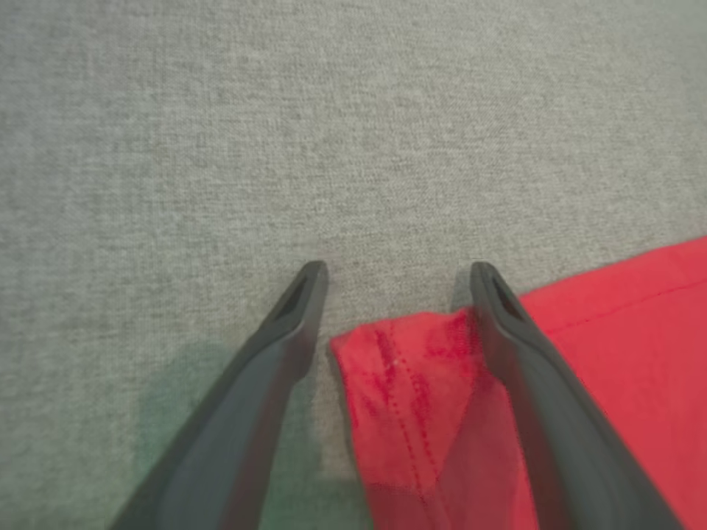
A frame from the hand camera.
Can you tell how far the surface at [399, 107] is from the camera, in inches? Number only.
4.3
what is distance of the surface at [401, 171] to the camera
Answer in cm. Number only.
10.4
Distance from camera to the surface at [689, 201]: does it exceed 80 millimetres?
Yes.
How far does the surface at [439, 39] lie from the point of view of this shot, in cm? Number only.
11.9
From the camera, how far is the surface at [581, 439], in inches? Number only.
2.3
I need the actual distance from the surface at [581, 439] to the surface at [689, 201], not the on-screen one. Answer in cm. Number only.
13.4
